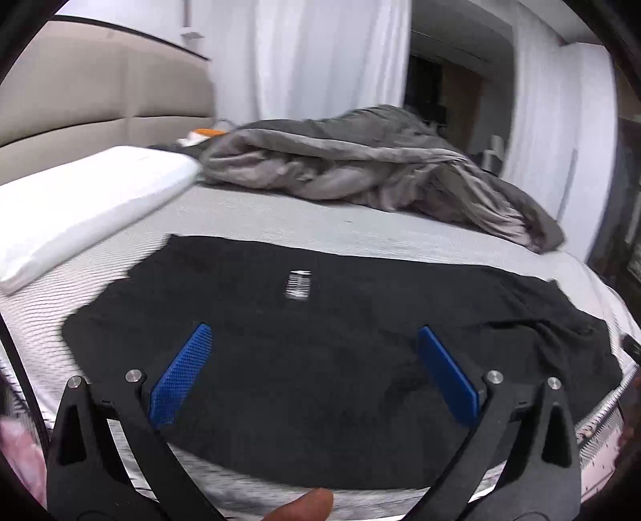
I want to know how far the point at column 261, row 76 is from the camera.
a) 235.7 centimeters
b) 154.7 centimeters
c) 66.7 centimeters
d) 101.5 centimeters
b) 154.7 centimeters
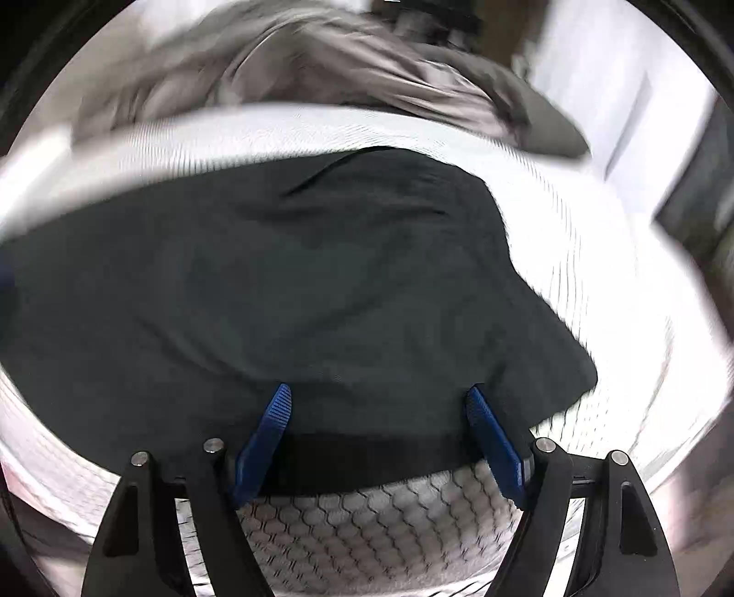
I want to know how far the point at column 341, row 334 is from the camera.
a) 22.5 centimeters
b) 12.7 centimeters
b) 12.7 centimeters
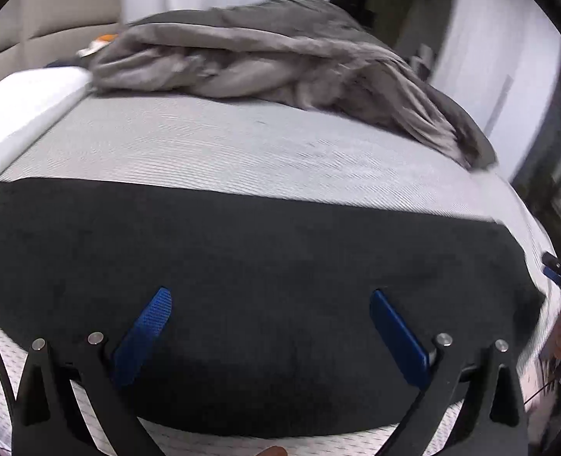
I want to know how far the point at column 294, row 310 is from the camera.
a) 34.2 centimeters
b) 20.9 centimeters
b) 20.9 centimeters
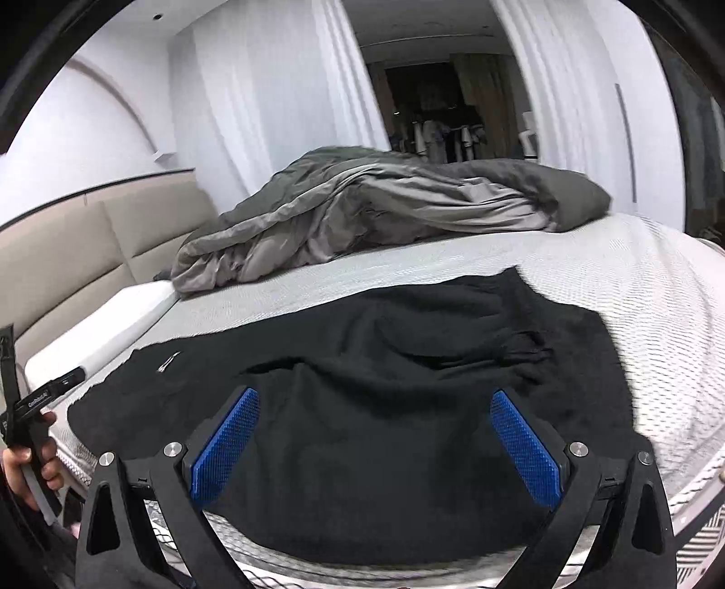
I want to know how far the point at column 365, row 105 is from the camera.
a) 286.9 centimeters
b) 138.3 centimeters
b) 138.3 centimeters
